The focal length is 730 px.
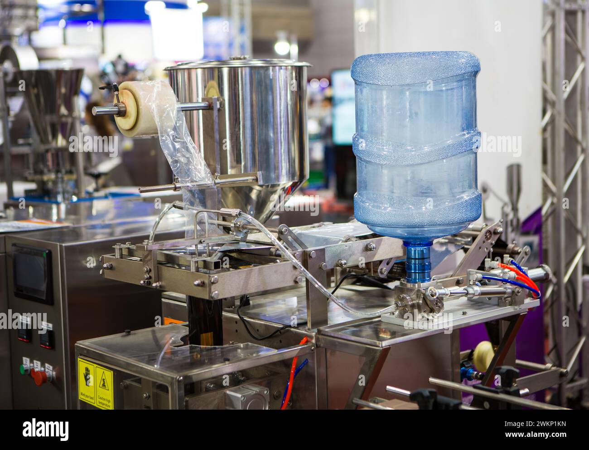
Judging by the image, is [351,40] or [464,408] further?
[351,40]

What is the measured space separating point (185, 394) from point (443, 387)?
2.52 ft

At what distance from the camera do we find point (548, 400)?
14.5ft

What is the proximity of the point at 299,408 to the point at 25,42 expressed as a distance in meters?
8.60

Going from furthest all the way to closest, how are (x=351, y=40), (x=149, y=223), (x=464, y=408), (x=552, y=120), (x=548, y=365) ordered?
1. (x=351, y=40)
2. (x=552, y=120)
3. (x=149, y=223)
4. (x=548, y=365)
5. (x=464, y=408)

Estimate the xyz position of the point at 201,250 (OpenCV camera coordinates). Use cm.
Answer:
(-25, 7, 194)

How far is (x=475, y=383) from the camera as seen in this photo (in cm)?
245

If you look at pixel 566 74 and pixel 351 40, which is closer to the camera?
pixel 566 74

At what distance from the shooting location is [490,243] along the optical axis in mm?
2197

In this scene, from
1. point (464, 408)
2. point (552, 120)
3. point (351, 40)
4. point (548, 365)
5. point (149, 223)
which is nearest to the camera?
point (464, 408)

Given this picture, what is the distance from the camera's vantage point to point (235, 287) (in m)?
1.75

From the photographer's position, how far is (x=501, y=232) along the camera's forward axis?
222 cm

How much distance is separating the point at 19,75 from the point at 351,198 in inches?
275

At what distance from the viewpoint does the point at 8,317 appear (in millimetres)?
2945

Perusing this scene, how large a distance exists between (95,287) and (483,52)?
96.3 inches

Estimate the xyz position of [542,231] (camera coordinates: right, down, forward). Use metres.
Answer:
(1.43, 0.04, 4.21)

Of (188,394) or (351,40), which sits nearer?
(188,394)

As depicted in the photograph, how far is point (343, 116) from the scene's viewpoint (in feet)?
33.5

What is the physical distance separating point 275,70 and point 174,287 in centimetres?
73

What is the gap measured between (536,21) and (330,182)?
868 centimetres

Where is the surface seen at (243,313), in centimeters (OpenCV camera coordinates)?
(-15, 27, 222)

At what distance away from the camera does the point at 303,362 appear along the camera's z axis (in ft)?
6.43

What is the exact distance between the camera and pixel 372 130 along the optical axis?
77.5 inches
